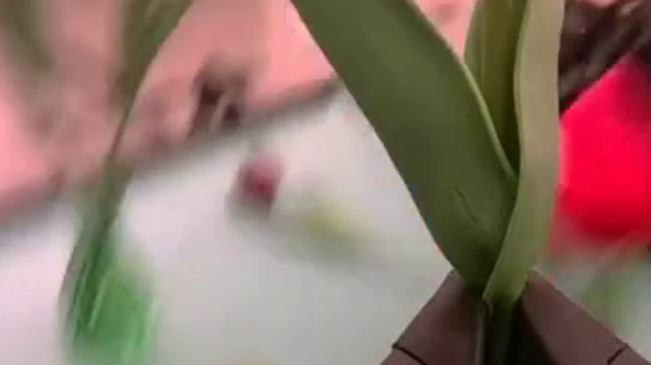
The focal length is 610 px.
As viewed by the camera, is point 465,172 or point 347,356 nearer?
point 465,172

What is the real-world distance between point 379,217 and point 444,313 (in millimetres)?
538

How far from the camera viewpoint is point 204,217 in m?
0.592

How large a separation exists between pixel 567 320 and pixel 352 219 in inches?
21.06

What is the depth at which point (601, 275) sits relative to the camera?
1.862 ft

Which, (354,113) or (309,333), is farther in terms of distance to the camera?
(354,113)

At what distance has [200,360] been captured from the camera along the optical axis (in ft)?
1.534

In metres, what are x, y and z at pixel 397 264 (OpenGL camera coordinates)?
(0.069, -0.077, -0.569)

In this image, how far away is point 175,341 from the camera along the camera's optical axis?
480mm

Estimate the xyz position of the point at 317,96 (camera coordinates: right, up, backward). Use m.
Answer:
(-0.007, 0.109, -0.797)

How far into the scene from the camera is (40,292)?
0.505 metres

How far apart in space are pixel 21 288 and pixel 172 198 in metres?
0.149

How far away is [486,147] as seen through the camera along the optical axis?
0.095m

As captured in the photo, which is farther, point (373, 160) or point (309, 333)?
point (373, 160)

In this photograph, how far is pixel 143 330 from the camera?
485mm

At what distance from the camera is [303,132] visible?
0.728 m

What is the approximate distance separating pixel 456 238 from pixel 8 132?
2279 mm
